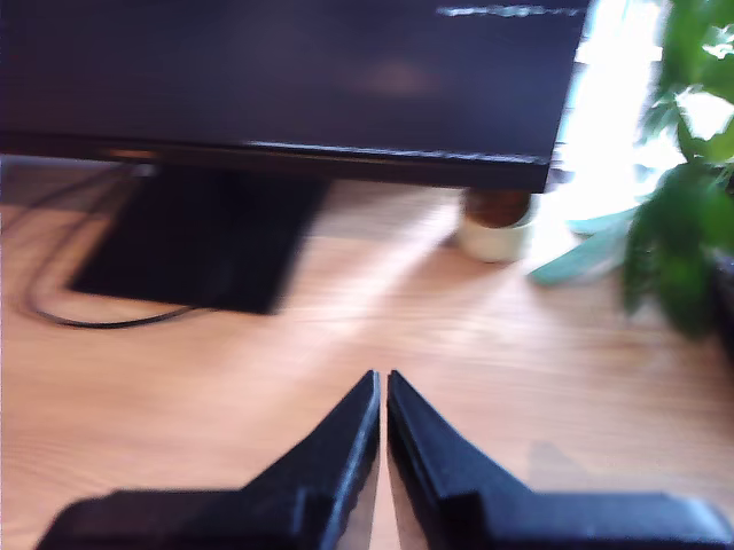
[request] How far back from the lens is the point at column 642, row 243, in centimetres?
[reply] 35.8 cm
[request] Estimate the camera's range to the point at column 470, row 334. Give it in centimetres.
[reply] 36.5 cm
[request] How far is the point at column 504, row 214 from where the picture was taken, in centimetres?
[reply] 36.8 cm
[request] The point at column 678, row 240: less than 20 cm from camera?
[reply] No
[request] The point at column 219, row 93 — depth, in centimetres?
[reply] 29.4 cm
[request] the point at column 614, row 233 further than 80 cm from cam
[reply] No
